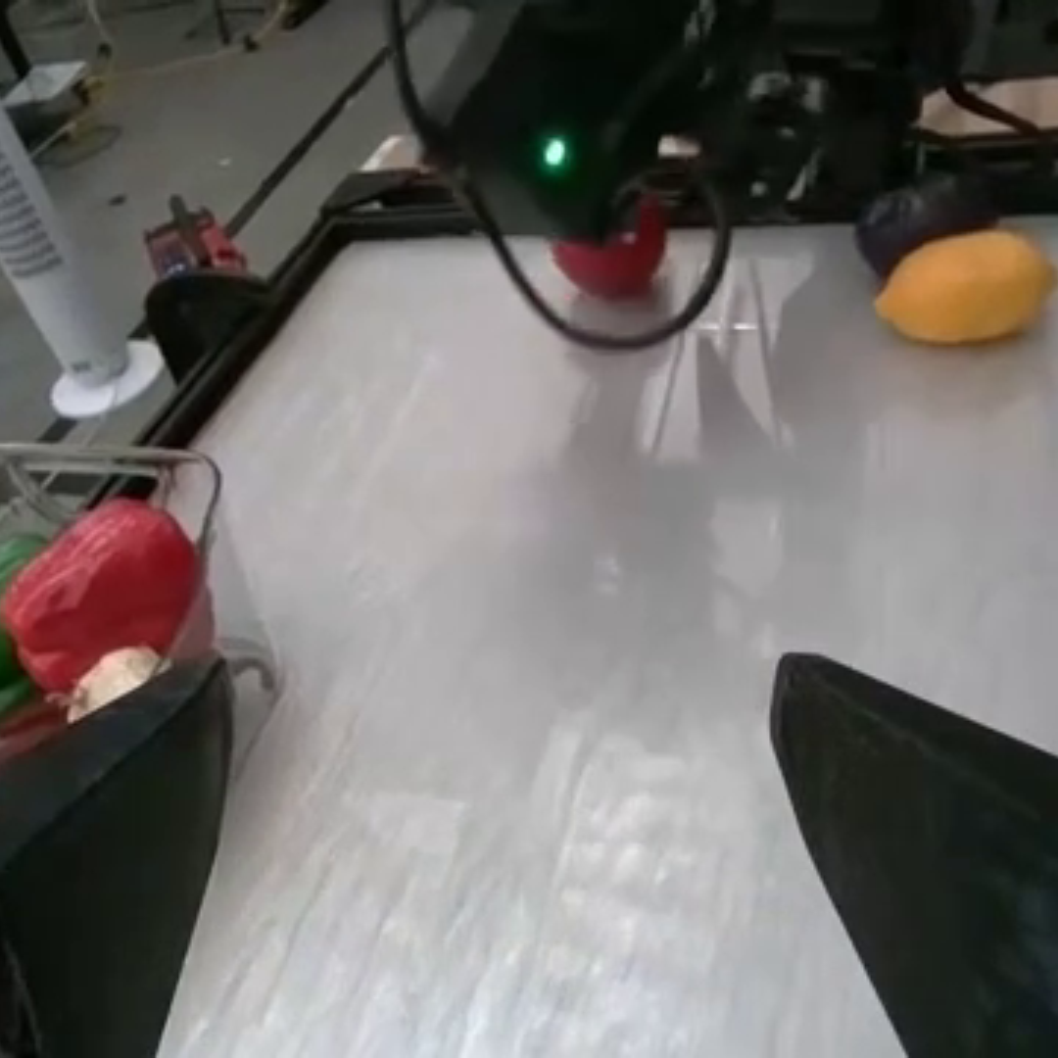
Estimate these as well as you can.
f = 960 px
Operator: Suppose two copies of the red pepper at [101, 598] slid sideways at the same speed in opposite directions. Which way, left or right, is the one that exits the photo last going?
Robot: right
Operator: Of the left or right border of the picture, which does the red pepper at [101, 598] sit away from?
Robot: right
